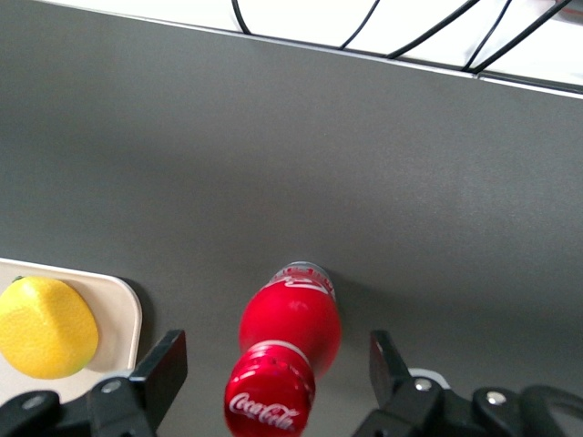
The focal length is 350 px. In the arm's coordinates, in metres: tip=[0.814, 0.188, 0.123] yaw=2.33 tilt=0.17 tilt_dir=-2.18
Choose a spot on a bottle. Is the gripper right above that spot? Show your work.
Bottle: at (290, 330)
Where the gripper would land: (273, 339)
Offset right in the picture: about 0.008 m
Offset up in the picture: about 0.007 m
Picture right, in the arm's axes = (cos(yaw), sin(yaw)) = (cos(2.33), sin(2.33)) = (-0.688, 0.725)
Picture up, in the arm's axes = (-sin(yaw), cos(yaw)) = (-0.725, -0.688)
Move = offset right * picture right + offset up * picture up = 0.008 * (-0.688, 0.725) + 0.007 * (-0.725, -0.688) = (-0.011, 0.001) m
Goal = tip + move = (0.814, 0.188) + (-0.011, 0.001) = (0.803, 0.189) m
Distance to move = sqrt((-0.011)^2 + 0.001^2) = 0.011 m
Lined up (within 0.02 m)? 0.011 < 0.02, so yes
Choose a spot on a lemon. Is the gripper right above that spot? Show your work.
Lemon: at (49, 337)
Where the gripper would land: (273, 339)
Offset right in the picture: about -0.171 m
Offset up in the picture: about -0.025 m
Picture right, in the arm's axes = (cos(yaw), sin(yaw)) = (cos(2.33), sin(2.33)) = (-0.688, 0.725)
Picture up, in the arm's axes = (-sin(yaw), cos(yaw)) = (-0.725, -0.688)
Move = offset right * picture right + offset up * picture up = -0.171 * (-0.688, 0.725) + (-0.025) * (-0.725, -0.688) = (0.136, -0.107) m
Goal = tip + move = (0.814, 0.188) + (0.136, -0.107) = (0.950, 0.081) m
Distance to move = sqrt(0.136^2 + (-0.107)^2) = 0.173 m
Lined up (within 0.02 m)? 0.173 >= 0.02, so no
